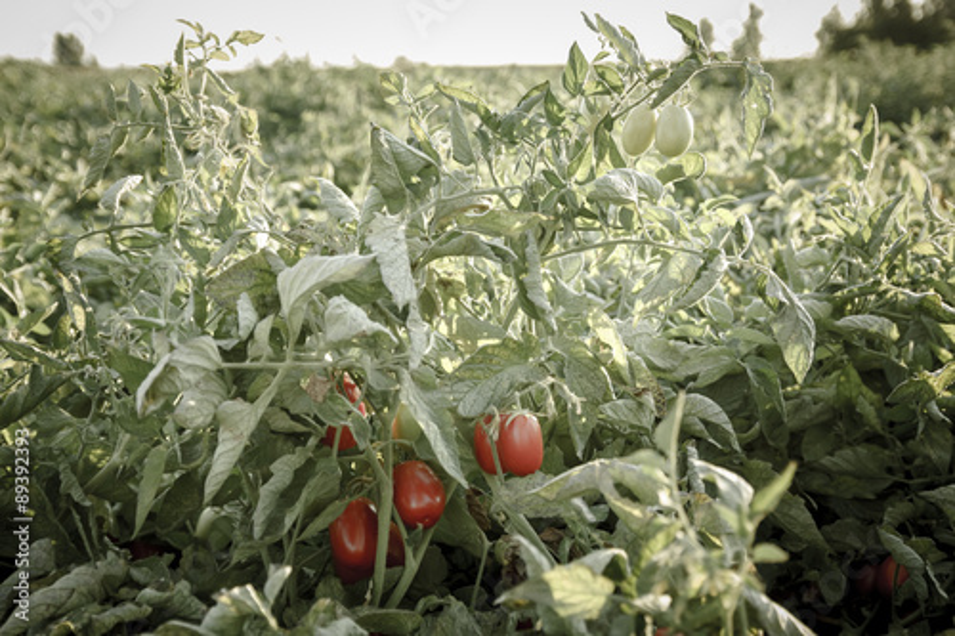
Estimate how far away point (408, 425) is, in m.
0.79
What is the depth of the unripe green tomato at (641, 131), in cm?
86.2
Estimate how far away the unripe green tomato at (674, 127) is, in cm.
85.6
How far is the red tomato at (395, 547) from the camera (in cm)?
83.5
